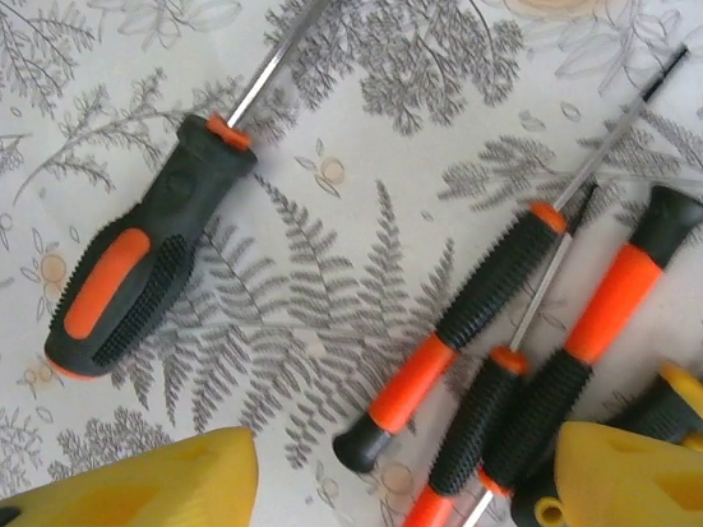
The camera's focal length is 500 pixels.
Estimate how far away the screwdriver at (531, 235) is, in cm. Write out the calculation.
Physical size: about 14.8 cm
Edge pixels: (343, 465), (685, 47)
Apparent size = sqrt((685 - 343)^2 + (465 - 47)^2) = 540 px
Depth = focal length * physical size / apparent size = 500 * 14.8 / 540 = 13.7 cm
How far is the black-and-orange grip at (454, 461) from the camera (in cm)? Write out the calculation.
Physical size: about 1.1 cm
Edge pixels: (438, 453), (474, 472)
Apparent size = sqrt((474 - 438)^2 + (472 - 453)^2) = 41 px
Depth = focal length * physical size / apparent size = 500 * 1.1 / 41 = 13.4 cm
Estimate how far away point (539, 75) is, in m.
0.137
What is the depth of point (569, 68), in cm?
13.4
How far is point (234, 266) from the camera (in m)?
0.170
